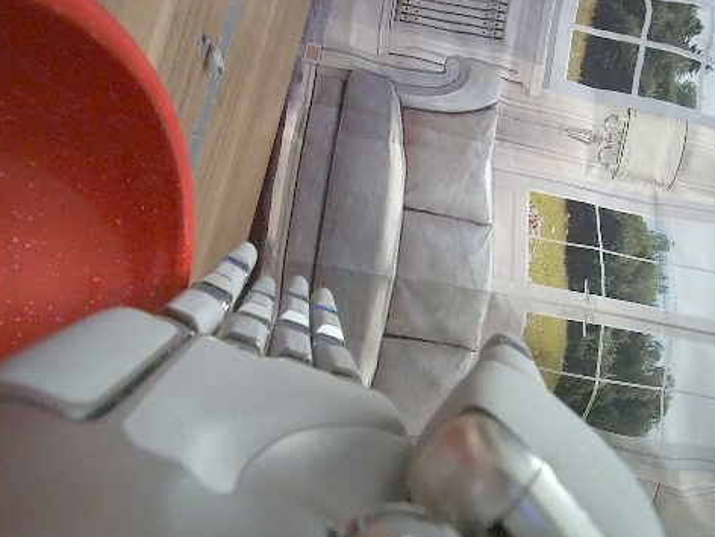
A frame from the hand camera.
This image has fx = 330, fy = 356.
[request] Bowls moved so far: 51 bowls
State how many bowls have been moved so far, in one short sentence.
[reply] So far, 51 bowls have been moved.
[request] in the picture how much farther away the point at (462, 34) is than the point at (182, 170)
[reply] 18.2 in
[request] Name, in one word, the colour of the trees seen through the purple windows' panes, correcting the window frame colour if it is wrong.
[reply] White
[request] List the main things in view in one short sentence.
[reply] A robotic hand, a speckled red object with a curved rim, a wooden surface, and a backdrop printed with a sofa, windows and a wall lamp are in view.
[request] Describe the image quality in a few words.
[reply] Slightly soft and grainy, with fairly even lighting.
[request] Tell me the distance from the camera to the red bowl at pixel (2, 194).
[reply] 4.1 in
